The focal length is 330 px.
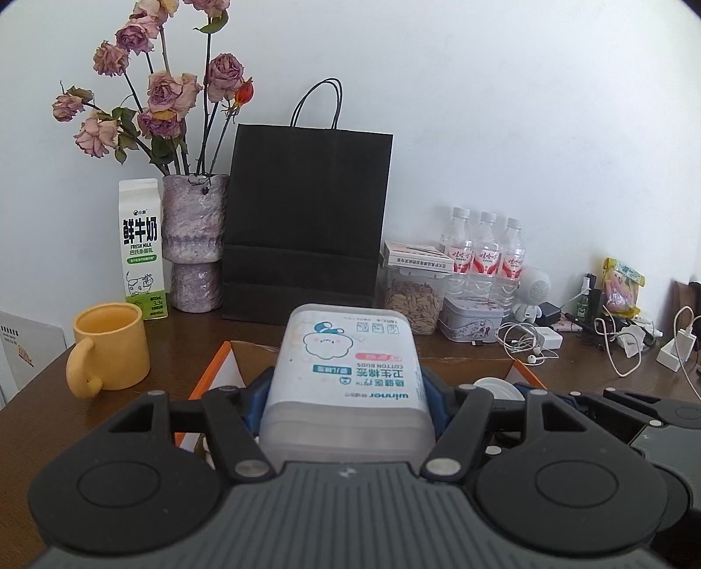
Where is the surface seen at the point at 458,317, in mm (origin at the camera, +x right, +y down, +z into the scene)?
(189, 43, 539)

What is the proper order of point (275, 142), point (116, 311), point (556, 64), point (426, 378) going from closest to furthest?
point (426, 378) → point (116, 311) → point (275, 142) → point (556, 64)

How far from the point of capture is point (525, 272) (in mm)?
624

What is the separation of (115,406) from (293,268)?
33.9cm

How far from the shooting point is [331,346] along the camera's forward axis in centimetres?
12.8

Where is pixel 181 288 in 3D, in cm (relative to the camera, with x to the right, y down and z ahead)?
(-29.5, -0.7, 52.4)

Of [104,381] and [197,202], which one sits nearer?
[104,381]

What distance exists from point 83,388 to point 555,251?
879 millimetres

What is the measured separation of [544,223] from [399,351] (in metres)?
0.674

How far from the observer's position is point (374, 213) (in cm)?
49.7

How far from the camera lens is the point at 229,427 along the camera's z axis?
75mm

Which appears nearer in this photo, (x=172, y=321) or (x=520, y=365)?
(x=520, y=365)

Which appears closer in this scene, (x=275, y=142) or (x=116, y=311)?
(x=116, y=311)

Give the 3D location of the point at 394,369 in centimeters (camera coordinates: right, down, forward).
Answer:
(1.7, 2.9, 12.1)

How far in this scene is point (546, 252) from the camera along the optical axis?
649mm

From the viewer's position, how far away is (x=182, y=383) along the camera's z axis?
345 mm

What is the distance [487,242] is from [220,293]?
0.517 meters

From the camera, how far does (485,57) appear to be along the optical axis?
1.681ft

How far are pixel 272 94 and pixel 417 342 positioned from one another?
1.734 feet

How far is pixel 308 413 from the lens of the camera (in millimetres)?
102

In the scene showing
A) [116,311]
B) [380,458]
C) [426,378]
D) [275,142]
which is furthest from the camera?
[275,142]

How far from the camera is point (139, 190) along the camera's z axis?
0.429 meters

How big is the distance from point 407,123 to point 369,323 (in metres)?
0.543
